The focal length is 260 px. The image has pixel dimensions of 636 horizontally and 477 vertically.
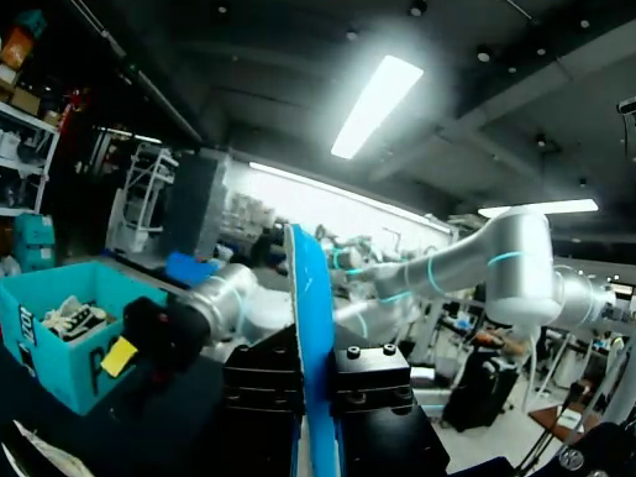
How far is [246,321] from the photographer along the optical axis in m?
0.425

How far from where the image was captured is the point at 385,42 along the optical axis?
1772 mm

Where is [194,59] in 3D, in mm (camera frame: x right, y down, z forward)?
(-1762, -2530, 2768)

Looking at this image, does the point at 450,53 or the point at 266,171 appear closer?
the point at 450,53

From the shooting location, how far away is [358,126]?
2.346 metres

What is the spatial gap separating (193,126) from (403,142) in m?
3.541

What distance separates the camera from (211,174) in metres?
1.761

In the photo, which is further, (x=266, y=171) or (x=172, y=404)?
(x=266, y=171)

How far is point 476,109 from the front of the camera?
1.777 meters

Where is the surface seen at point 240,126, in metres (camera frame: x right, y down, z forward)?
(-1.570, -2.248, 4.764)

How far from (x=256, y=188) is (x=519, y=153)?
14.554 feet

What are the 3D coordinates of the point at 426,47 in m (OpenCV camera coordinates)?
(0.931, -1.609, 1.635)

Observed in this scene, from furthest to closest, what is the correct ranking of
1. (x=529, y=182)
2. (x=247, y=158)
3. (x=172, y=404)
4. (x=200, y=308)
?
(x=247, y=158) → (x=529, y=182) → (x=172, y=404) → (x=200, y=308)

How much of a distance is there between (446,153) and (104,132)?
526.4cm

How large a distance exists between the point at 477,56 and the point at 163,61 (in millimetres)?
3415

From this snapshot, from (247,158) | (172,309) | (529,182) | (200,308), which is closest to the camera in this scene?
(172,309)

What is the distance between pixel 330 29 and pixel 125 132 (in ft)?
11.915

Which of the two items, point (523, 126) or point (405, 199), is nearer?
point (523, 126)

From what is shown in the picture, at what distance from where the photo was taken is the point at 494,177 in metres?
3.219

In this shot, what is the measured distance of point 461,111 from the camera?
2070 millimetres

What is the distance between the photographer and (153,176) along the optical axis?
11.092 feet

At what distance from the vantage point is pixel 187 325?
303 millimetres

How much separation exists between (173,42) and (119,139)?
1931mm
